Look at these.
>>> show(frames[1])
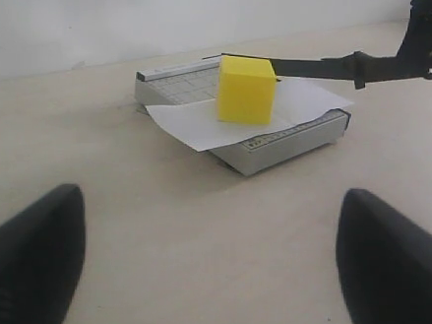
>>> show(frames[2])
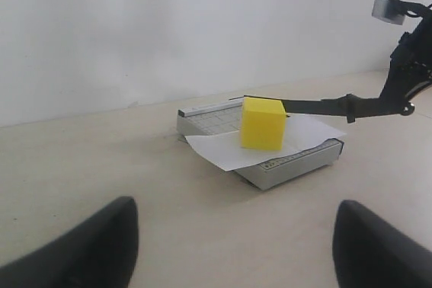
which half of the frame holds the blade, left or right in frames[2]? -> right
